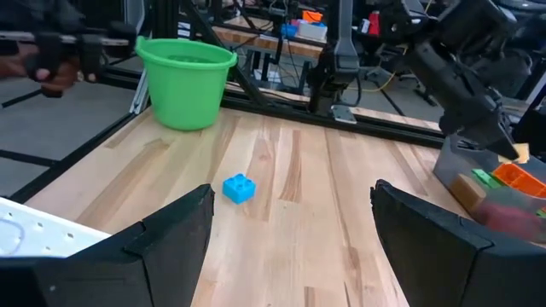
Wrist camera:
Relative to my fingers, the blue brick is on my left.
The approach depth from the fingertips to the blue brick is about 22.8 cm.
